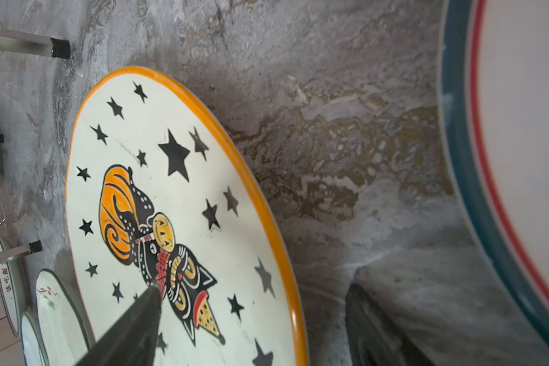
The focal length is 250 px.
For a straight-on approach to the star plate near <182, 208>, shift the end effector 39 millimetres to the left and 7 millimetres up.
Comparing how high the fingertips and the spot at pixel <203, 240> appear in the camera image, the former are lower.
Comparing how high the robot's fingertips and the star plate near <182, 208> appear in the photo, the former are lower.
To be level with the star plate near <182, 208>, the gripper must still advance 44 millimetres.
